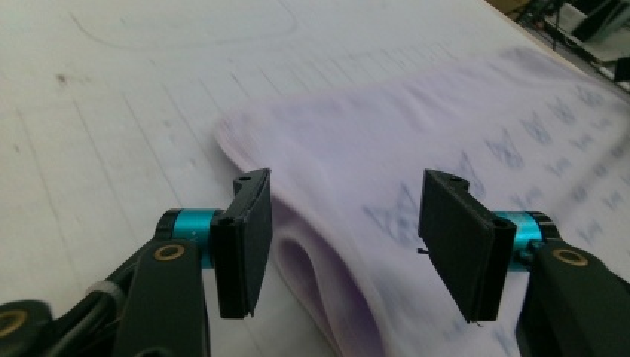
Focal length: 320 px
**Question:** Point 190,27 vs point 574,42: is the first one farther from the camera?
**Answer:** No.

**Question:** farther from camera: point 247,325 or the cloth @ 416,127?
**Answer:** The cloth @ 416,127 is the farther one.

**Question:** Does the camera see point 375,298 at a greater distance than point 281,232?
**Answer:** No.

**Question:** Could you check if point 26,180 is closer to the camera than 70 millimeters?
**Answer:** No.

